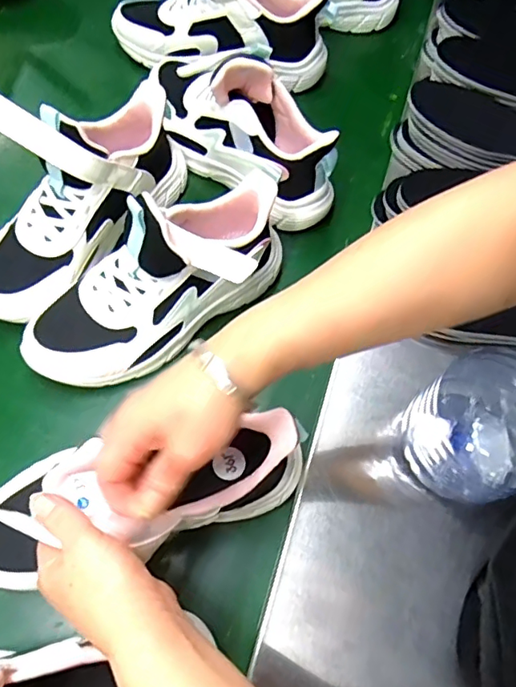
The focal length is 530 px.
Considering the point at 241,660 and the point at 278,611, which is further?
the point at 241,660

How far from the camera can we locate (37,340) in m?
0.445

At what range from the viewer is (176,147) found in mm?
577

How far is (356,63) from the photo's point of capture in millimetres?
748

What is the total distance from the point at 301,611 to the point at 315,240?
14.35 inches

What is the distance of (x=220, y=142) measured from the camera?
0.550 meters

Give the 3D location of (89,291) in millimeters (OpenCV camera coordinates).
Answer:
(-146, -45, 457)

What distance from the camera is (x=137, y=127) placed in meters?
0.521

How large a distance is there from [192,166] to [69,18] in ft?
1.072

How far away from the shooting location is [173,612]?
28.8 cm

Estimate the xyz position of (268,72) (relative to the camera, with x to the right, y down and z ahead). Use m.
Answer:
(0.010, -0.254, 0.496)

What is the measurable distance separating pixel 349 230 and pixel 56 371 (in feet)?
1.161

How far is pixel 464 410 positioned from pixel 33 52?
0.647m

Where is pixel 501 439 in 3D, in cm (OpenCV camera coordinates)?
(20.8, 8.2, 45.1)

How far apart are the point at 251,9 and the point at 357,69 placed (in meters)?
0.224

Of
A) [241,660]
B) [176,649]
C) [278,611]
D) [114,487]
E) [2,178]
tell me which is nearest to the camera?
[176,649]

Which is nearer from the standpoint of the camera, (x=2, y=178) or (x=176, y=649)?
(x=176, y=649)

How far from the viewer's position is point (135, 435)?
0.286 metres

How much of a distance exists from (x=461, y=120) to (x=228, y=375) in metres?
0.498

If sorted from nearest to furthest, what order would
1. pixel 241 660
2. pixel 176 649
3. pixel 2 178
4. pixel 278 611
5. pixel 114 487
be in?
pixel 176 649 < pixel 114 487 < pixel 278 611 < pixel 241 660 < pixel 2 178

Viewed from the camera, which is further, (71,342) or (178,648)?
(71,342)

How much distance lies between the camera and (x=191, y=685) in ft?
0.819

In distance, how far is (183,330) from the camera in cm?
47.6
